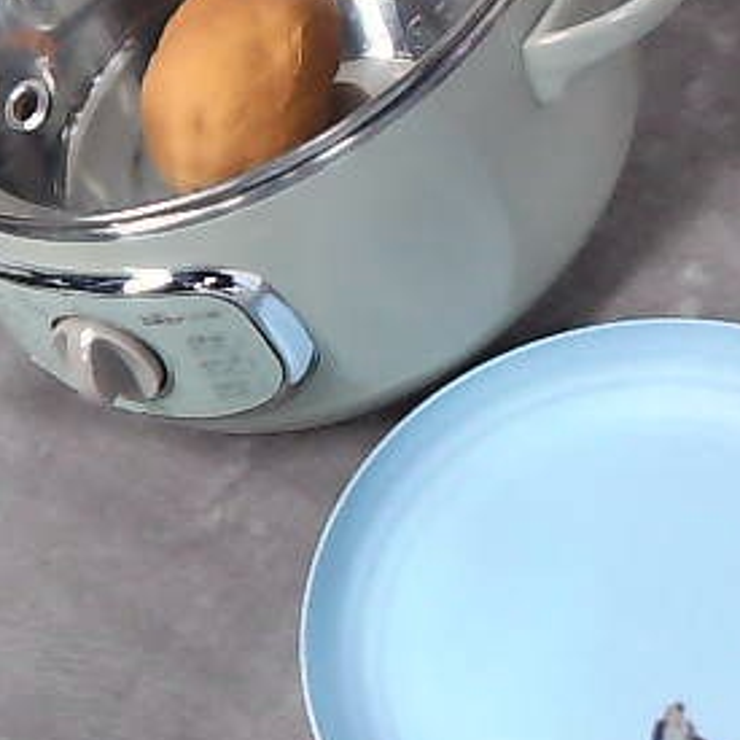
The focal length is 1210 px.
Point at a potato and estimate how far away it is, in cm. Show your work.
Pixel: (246, 57)
Edges: (142, 107), (337, 20)
Apparent size = √((337 - 142)² + (107 - 20)²) = 214 px
Physical size ≈ 7.3 cm
Distance = focal length · physical size / apparent size = 1210 · 7.3 / 214 = 41.3 cm
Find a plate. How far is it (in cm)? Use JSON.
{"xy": [641, 515], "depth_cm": 38.3}
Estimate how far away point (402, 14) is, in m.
0.467
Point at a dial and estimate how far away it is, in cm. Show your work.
Pixel: (108, 361)
Edges: (54, 346), (166, 383)
Apparent size = √((166 - 54)² + (383 - 346)²) = 118 px
Physical size ≈ 3.9 cm
Distance = focal length · physical size / apparent size = 1210 · 3.9 / 118 = 40.0 cm
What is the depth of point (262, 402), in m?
0.390
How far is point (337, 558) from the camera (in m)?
0.403
